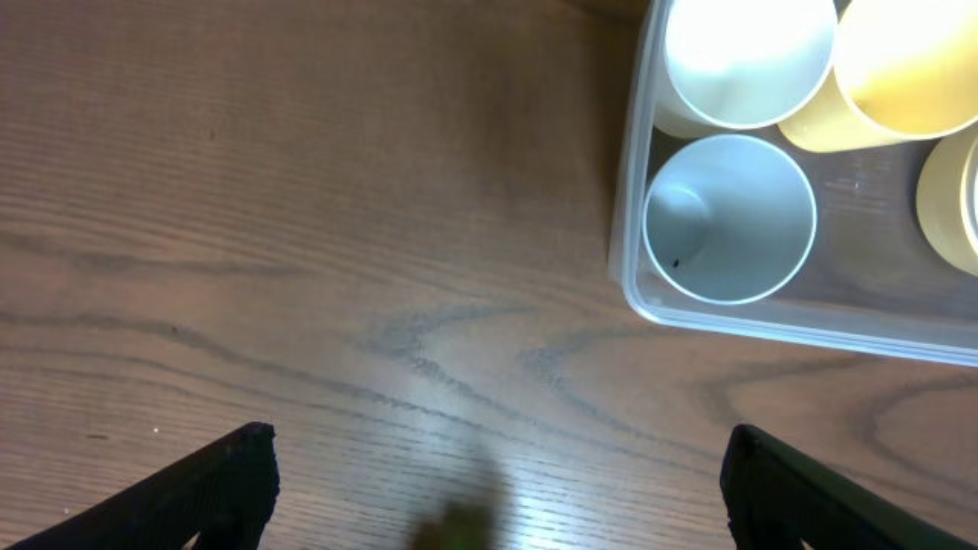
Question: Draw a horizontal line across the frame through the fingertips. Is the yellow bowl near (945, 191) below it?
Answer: No.

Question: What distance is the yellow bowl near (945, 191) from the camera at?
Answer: 270 mm.

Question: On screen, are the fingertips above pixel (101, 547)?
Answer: Yes.

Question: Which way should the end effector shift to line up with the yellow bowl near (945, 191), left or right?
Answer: I'd say right.

